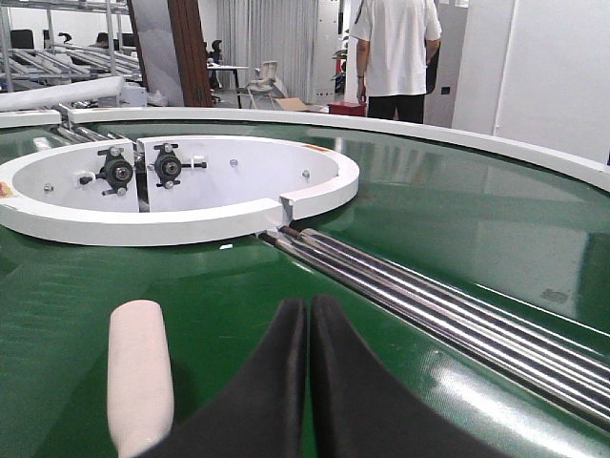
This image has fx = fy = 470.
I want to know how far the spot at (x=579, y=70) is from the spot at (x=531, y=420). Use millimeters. In the real scene, the spot at (x=579, y=70) and the spot at (x=531, y=420) are separated by 3205 mm, point to point.
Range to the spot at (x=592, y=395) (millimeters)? From where the picture was taken, the spot at (x=592, y=395) is about 372 mm away.
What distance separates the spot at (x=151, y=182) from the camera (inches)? In this image, the depth of the spot at (x=151, y=182) is roughly 42.5 in.
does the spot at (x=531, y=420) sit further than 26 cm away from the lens Yes.
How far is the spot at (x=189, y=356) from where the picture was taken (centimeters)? The camera sees the spot at (x=189, y=356) at a depth of 40.1 cm.
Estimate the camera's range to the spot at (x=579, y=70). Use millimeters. The camera sees the spot at (x=579, y=70) at a depth of 2949 mm.
